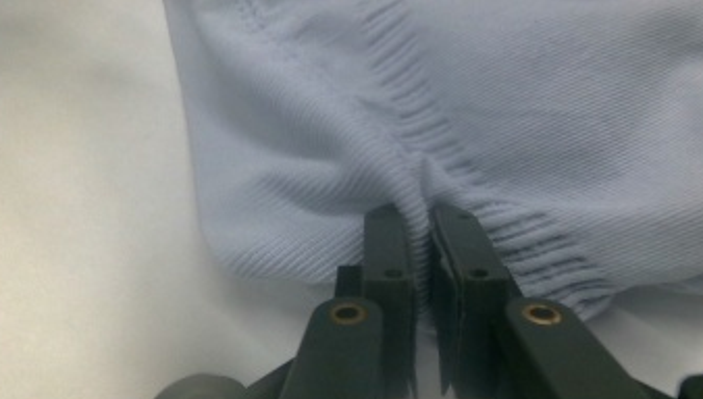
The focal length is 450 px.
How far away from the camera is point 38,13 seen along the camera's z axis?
185 millimetres

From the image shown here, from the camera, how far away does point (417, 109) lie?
110mm

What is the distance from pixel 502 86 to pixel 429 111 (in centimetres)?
1.8

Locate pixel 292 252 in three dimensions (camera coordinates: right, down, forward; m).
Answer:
(-0.012, 0.011, 0.096)

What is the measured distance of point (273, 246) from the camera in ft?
0.318

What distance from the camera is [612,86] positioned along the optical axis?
0.319ft

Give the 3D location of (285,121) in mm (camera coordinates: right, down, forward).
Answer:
(-16, -20, 115)

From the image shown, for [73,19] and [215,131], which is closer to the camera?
[215,131]

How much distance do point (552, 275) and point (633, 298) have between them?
0.144 ft

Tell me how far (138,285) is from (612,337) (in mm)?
125

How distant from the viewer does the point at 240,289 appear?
121 millimetres

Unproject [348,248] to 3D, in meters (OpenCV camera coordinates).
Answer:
(-0.001, 0.011, 0.097)

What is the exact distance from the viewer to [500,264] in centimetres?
7.6

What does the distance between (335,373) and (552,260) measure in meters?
0.056

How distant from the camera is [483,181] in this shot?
0.329 ft

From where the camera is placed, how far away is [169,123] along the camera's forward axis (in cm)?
15.3

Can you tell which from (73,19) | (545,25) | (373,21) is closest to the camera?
(545,25)

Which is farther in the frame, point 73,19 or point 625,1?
point 73,19

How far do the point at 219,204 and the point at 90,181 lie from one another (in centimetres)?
5.7

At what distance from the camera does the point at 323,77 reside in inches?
4.81

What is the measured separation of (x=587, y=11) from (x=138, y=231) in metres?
0.130

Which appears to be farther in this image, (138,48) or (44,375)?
(138,48)

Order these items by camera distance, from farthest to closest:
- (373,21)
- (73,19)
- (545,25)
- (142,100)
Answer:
(73,19), (142,100), (373,21), (545,25)
